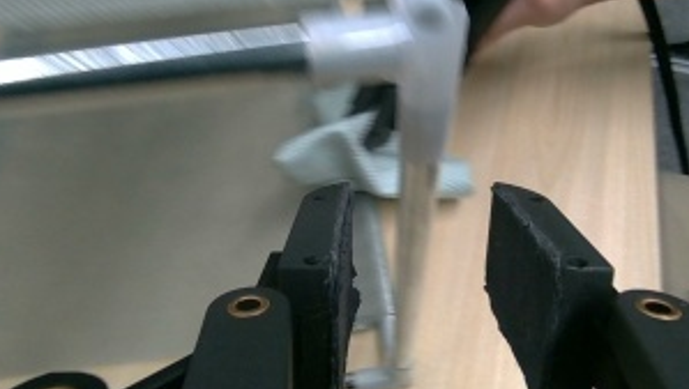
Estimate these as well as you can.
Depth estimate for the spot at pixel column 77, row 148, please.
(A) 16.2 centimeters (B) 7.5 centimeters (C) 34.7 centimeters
C

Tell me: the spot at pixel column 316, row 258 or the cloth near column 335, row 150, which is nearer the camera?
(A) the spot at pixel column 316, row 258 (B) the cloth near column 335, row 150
A

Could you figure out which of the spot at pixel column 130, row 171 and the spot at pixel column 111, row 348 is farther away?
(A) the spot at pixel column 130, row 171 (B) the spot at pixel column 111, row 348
A

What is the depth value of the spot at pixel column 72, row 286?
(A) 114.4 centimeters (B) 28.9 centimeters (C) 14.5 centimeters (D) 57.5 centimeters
B

